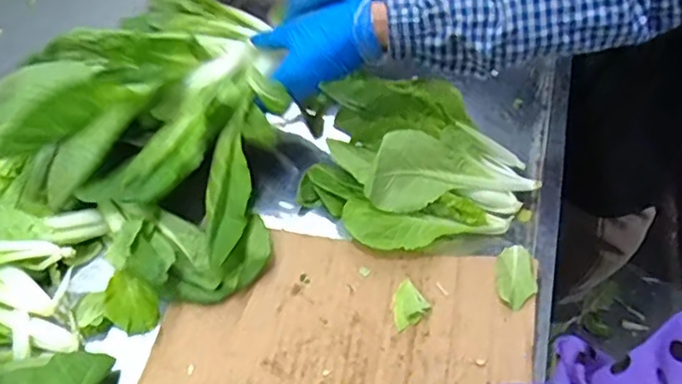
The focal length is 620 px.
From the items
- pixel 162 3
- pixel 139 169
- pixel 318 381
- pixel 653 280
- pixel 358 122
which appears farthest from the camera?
pixel 653 280

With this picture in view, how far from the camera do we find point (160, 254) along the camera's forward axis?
0.486 m

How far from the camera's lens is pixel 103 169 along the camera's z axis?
52.7 cm

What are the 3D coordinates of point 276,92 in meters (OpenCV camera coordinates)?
(-0.055, -0.084, 0.528)

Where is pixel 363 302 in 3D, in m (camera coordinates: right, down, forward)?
(0.018, 0.089, 0.500)

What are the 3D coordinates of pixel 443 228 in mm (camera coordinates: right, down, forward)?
(86, 30, 524)

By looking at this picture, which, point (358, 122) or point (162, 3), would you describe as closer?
point (358, 122)

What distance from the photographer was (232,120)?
1.726 feet

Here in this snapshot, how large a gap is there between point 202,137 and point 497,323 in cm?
27.4

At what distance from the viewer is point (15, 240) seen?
18.78 inches

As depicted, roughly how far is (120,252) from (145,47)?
0.171 metres

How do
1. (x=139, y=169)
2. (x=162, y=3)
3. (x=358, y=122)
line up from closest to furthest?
(x=139, y=169), (x=358, y=122), (x=162, y=3)

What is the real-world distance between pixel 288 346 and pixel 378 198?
0.447ft

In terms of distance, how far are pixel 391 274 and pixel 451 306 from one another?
0.056m

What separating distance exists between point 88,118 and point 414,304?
11.98 inches

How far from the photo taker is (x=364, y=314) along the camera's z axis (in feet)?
1.621

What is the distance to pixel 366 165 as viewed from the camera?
1.704 ft

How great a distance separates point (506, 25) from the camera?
18.79 inches

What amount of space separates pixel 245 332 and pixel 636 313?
3.653ft

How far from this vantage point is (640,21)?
480mm

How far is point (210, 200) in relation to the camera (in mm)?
512

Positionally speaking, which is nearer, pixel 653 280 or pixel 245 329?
pixel 245 329

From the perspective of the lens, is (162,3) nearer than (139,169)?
No
